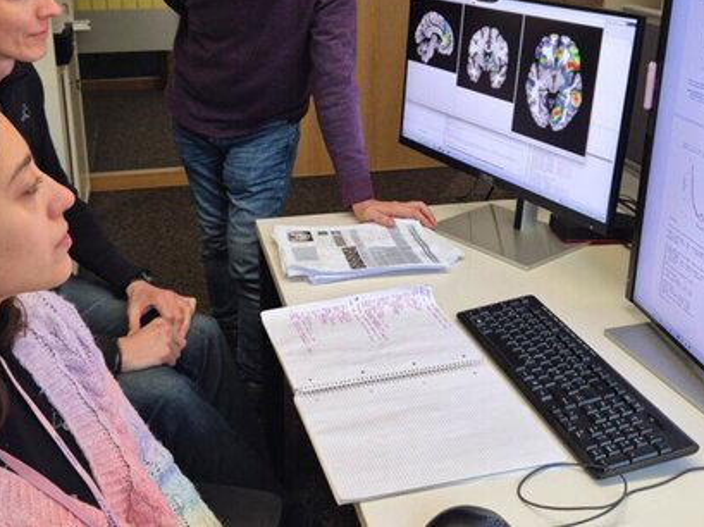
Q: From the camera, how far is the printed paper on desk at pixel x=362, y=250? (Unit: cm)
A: I'd say 170.6 centimetres.
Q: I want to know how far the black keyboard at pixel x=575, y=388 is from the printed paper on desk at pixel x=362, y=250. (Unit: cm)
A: I'd say 50.1 centimetres.
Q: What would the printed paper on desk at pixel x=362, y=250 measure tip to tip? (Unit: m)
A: Best guess, 0.290 metres.
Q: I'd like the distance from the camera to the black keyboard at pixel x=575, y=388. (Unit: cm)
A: Maybe 128.5 centimetres.
